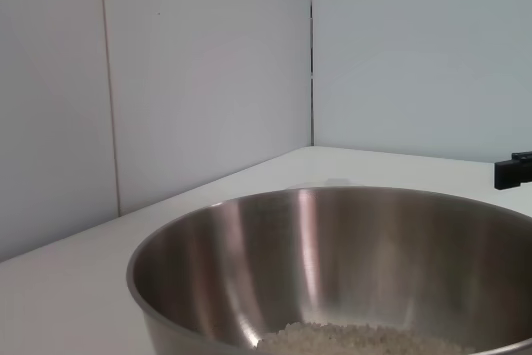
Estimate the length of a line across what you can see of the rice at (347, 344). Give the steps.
True size ≈ 12.9 cm
Edges: (260, 341), (473, 349)
Apparent size = sqrt((473 - 260)^2 + (349 - 341)^2) = 213 px
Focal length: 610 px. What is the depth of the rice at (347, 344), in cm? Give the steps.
Distance = focal length * true size / apparent size = 610 * 12.9 / 213 = 36.9 cm
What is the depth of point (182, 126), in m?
0.71
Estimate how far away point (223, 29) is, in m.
0.76
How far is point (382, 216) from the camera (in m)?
0.41
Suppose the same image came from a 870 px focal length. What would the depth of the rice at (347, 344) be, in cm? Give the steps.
Distance = focal length * true size / apparent size = 870 * 12.9 / 213 = 52.7 cm
